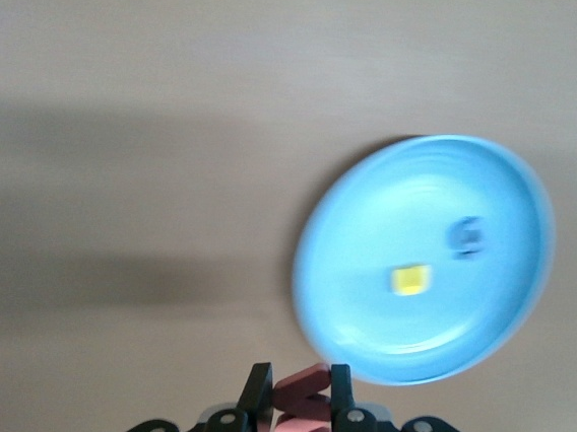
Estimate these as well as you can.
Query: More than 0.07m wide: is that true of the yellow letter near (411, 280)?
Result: No.
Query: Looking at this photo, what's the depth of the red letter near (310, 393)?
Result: 0.148m or so.
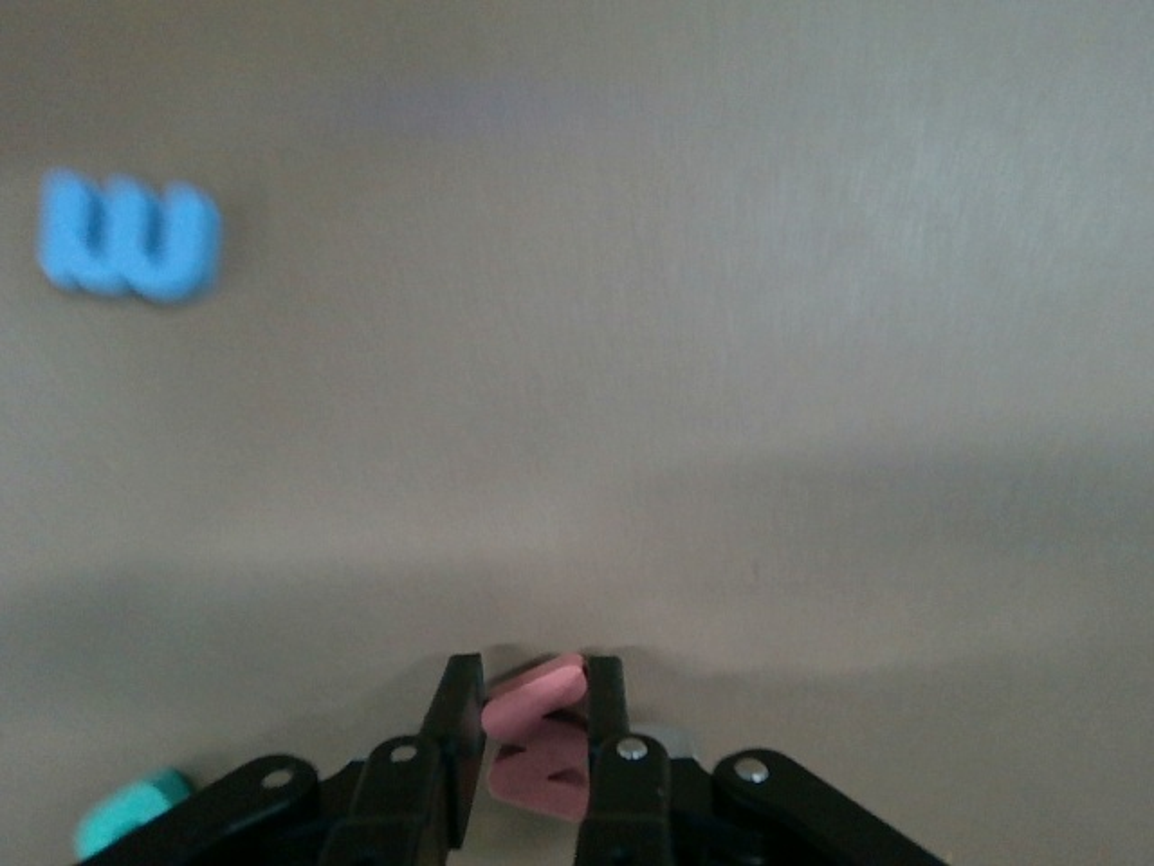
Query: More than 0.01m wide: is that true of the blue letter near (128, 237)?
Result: Yes.
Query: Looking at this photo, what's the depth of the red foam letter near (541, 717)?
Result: 0.154m or so.
